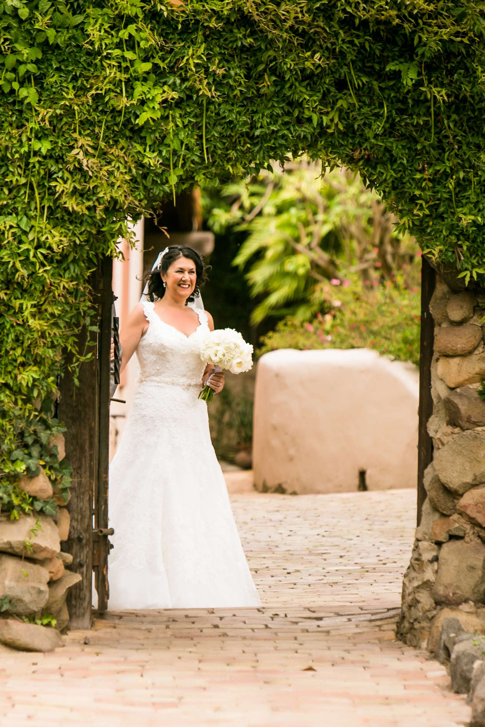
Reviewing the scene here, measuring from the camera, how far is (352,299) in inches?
1043

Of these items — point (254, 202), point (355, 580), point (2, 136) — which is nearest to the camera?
point (2, 136)

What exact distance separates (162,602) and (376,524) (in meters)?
7.30

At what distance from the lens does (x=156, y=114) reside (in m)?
8.94

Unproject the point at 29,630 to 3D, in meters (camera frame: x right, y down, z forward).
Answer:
(-1.01, 1.26, 8.54)

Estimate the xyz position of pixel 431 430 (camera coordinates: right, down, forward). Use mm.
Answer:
(1013, 362, 9687)

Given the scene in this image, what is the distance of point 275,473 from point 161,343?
1166cm

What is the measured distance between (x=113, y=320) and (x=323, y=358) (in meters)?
12.5

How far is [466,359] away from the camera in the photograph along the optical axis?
31.0ft

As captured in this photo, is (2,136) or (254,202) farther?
(254,202)

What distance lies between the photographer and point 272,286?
3117cm

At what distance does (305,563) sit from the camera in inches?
569

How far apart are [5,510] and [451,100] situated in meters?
3.02

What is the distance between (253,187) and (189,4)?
71.1 feet

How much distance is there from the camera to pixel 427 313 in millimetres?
10078

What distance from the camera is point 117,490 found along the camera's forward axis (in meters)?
11.6

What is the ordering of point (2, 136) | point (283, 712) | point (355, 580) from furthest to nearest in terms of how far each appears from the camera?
point (355, 580)
point (2, 136)
point (283, 712)

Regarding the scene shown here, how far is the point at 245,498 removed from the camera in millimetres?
22547

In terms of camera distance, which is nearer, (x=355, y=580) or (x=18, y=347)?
(x=18, y=347)

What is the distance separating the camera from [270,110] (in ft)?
29.8

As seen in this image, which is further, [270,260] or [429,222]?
[270,260]

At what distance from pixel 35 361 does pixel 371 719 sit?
2949 millimetres

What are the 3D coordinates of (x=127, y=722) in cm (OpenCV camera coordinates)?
(-42, 131, 660)
